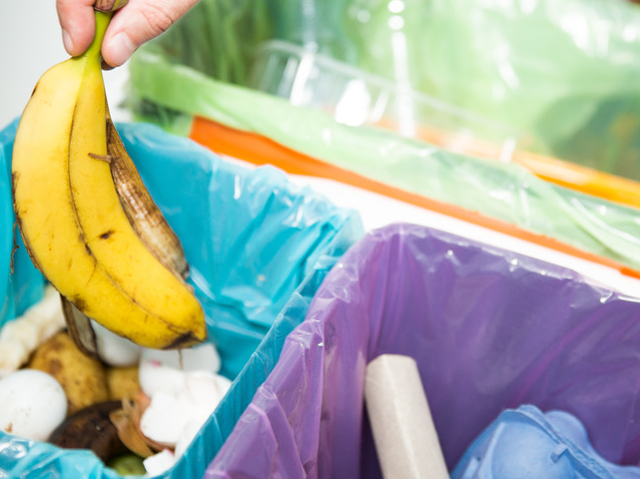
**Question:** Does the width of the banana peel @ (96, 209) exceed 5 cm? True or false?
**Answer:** true

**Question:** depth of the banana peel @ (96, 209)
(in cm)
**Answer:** 58.4 cm

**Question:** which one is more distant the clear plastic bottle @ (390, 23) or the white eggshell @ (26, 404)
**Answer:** the clear plastic bottle

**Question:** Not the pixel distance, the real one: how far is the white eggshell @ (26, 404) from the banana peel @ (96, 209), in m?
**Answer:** 0.129 m

